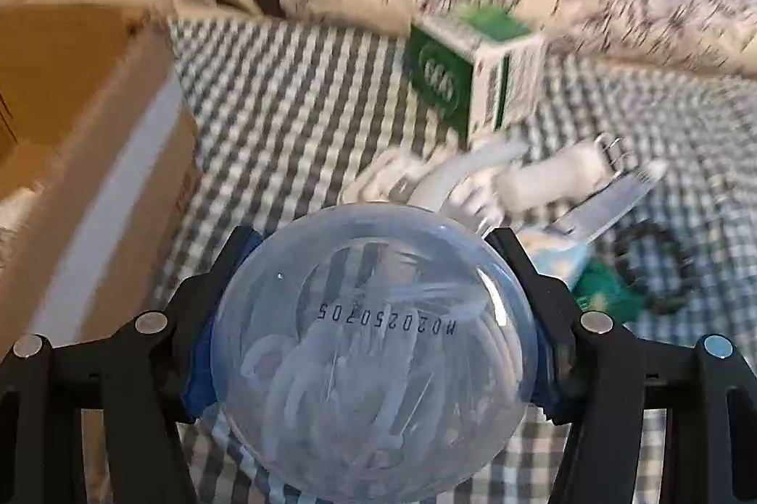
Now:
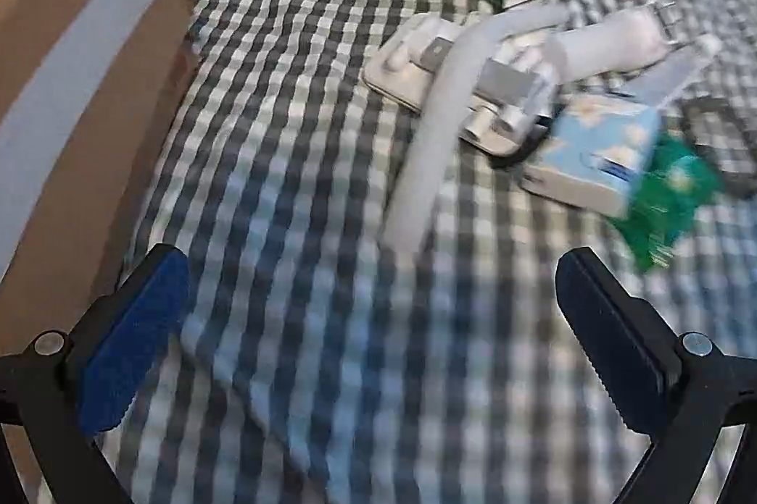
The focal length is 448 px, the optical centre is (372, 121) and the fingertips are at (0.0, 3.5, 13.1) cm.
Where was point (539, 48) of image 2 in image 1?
[492, 187]
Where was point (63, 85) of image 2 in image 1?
[105, 223]
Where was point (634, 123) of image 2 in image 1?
[562, 259]
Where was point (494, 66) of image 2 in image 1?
[450, 206]
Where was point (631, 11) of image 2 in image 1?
[581, 147]
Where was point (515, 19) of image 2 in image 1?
[474, 160]
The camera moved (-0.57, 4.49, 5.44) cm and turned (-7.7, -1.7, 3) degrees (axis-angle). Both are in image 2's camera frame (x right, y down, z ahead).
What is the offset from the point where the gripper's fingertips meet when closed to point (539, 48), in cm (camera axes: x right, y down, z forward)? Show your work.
Match in image 1: (492, 187)
Lens distortion: too large to triangulate
Depth by eye ≈ 26.0 cm
Right of the camera ≈ 10.3 cm
Down from the camera ≈ -4.5 cm
Offset = (right, down, depth) − fingertips = (10.3, -4.5, 26.0) − (0.0, 3.5, 13.1) = (10.3, -8.0, 12.9) cm
Would closing now pinch that exact spot? no
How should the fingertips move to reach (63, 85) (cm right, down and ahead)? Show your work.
Match in image 1: (105, 223)
Lens distortion: too large to triangulate
Depth by eye ≈ 13.9 cm
Right of the camera ≈ -11.7 cm
Down from the camera ≈ -1.4 cm
Offset = (right, down, depth) − fingertips = (-11.7, -1.4, 13.9) − (0.0, 3.5, 13.1) = (-11.7, -4.9, 0.8) cm
Would closing now pinch that exact spot? no
